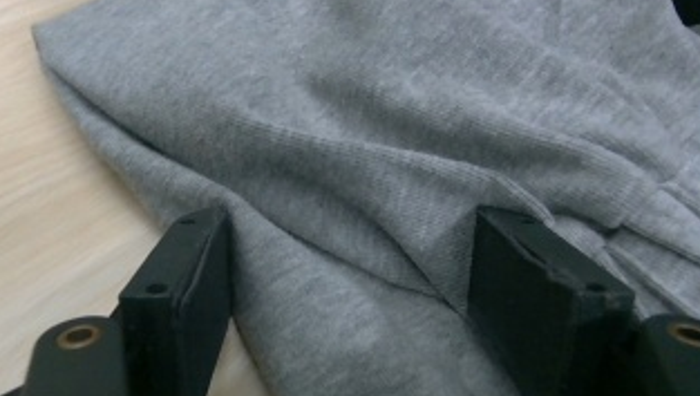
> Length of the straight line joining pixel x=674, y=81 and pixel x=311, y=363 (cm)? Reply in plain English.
Just about 13.2 cm.
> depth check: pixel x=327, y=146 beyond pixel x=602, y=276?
Yes.
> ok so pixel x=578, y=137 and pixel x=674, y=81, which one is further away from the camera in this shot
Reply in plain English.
Pixel x=674, y=81 lies farther out.
